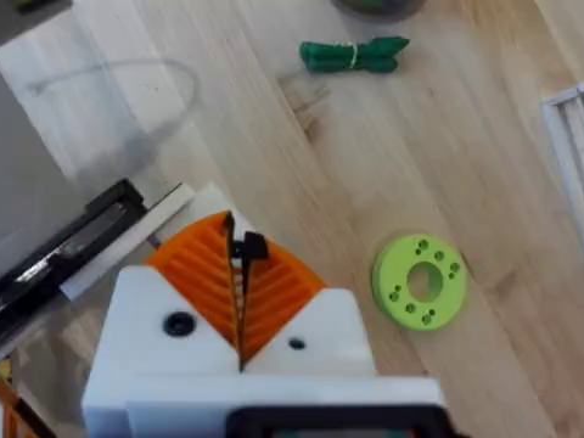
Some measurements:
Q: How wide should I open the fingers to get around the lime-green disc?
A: 9.0 centimetres
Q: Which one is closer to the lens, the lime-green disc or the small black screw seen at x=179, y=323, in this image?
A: the small black screw
